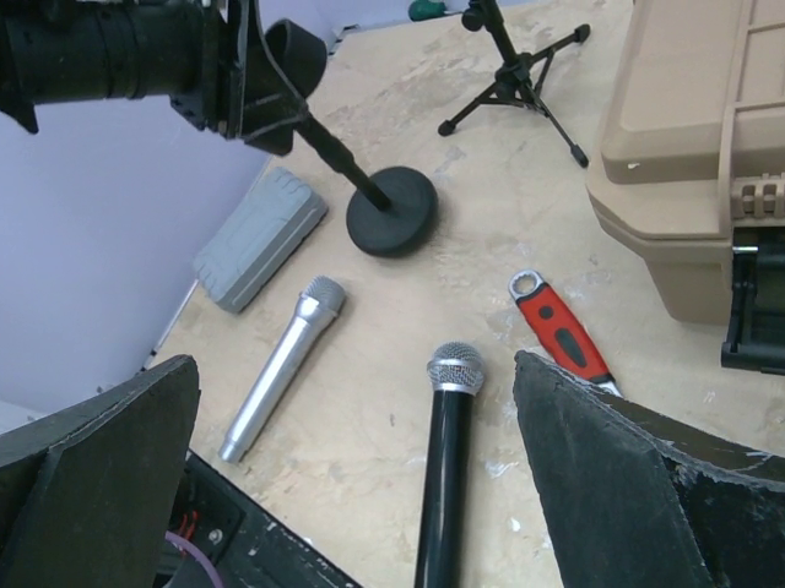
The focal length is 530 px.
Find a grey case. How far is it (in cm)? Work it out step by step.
Location: (276, 217)
Edge pixels: (208, 293), (305, 182)
Size in the image = √((305 - 208)² + (293 - 182)²) = 147 px
Actual size ≈ 19.6 cm
Depth = focal length × actual size / size in the image = 530 × 19.6 / 147 = 70.7 cm
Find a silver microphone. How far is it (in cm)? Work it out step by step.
Location: (319, 303)
Edge pixels: (234, 462), (332, 280)
Size in the image = √((332 - 234)² + (462 - 280)²) = 207 px
Actual size ≈ 23.1 cm
Depth = focal length × actual size / size in the image = 530 × 23.1 / 207 = 59.1 cm
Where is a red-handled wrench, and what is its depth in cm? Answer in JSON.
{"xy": [558, 330], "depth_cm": 44.9}
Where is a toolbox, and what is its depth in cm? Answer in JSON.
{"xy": [727, 180], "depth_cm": 23.2}
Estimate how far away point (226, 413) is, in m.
0.66
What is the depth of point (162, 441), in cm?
11.8
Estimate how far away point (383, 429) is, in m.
0.52
